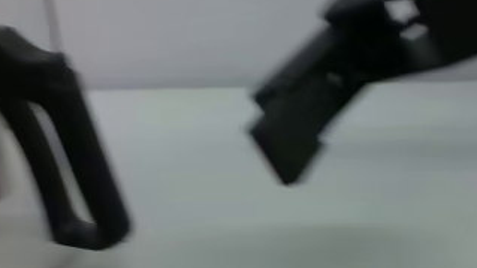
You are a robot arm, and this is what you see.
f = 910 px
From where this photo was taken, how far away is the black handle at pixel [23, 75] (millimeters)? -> Roughly 400 mm.
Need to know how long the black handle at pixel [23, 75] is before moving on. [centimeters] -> Around 11.0 cm long.
